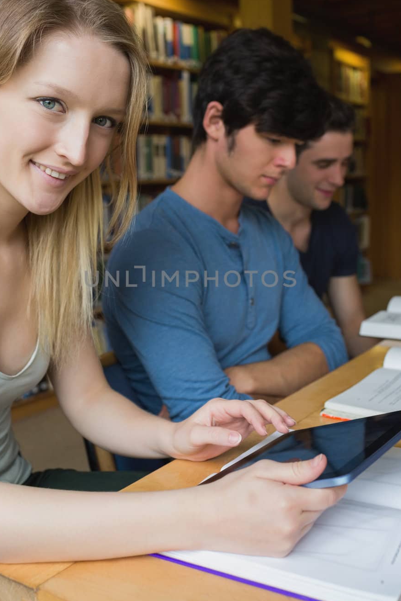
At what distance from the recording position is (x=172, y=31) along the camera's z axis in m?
3.70

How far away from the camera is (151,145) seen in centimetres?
370

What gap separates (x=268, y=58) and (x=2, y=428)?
3.33ft

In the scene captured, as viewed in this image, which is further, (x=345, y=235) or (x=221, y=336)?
(x=345, y=235)

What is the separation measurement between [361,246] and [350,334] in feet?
13.7

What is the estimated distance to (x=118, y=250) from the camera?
1397 mm

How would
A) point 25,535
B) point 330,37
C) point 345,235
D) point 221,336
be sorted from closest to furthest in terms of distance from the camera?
point 25,535, point 221,336, point 345,235, point 330,37

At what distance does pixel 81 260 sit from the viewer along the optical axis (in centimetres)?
109

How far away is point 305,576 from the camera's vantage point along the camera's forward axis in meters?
0.55

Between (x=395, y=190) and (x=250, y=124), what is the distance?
19.4ft

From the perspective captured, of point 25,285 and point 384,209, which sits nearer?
point 25,285

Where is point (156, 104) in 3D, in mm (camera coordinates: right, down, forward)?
(-258, -1150, 3644)

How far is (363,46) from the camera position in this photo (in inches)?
246

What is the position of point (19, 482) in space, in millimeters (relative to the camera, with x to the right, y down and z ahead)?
(-325, 327, 1140)

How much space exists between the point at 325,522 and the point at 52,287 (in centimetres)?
62

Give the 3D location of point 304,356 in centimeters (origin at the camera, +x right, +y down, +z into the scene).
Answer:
(24, 13, 149)

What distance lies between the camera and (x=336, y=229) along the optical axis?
218cm

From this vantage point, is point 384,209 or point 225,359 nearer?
point 225,359

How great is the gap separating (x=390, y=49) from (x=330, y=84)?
6.71 feet

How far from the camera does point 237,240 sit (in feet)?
5.01

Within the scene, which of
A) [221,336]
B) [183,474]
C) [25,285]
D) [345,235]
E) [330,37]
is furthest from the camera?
[330,37]

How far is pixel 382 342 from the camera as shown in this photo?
147cm

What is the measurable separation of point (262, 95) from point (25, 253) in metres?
0.70
